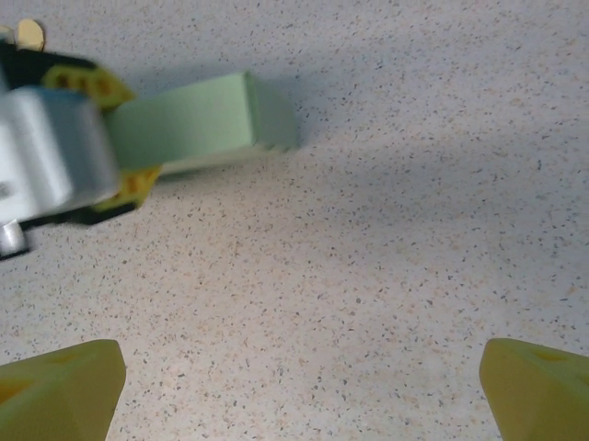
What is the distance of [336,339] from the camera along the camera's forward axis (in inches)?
10.32

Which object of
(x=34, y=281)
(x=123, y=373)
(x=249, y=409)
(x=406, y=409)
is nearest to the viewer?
(x=123, y=373)

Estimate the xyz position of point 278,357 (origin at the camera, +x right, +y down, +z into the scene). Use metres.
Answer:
(-0.013, 0.099, 0.267)

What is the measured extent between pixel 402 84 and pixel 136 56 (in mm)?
277

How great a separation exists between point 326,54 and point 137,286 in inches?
10.53

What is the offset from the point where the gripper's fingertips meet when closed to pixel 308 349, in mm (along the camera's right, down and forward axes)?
(8, 58, 171)

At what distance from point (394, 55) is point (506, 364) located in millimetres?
299

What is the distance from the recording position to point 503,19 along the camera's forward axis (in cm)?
30.5

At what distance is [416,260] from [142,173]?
0.20m

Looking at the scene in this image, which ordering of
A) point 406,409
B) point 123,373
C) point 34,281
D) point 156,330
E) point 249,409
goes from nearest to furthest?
point 123,373, point 406,409, point 249,409, point 156,330, point 34,281

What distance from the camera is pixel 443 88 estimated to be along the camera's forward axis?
0.30m

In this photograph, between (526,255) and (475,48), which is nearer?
(526,255)

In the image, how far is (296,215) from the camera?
0.29 m

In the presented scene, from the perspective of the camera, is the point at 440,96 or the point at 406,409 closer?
the point at 406,409

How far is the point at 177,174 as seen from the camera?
12.97 inches

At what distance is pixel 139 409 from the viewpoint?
0.28m

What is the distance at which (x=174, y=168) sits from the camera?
0.26m

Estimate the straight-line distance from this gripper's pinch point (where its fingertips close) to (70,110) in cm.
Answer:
11.7

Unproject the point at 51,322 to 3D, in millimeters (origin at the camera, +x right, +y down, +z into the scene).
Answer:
(-215, 86, 314)

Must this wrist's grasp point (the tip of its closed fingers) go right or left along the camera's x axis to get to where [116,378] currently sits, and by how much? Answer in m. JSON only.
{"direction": "left", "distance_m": 0.047}

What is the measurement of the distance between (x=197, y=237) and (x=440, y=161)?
20.8 cm

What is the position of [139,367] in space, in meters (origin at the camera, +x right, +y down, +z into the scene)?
(-0.125, 0.114, 0.286)

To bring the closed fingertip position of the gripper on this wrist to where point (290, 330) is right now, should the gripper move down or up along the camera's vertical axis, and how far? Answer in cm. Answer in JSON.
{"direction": "down", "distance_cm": 4.5}

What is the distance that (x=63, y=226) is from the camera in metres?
0.34

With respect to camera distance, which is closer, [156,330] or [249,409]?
[249,409]

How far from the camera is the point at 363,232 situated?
0.918ft

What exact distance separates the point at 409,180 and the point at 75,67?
232mm
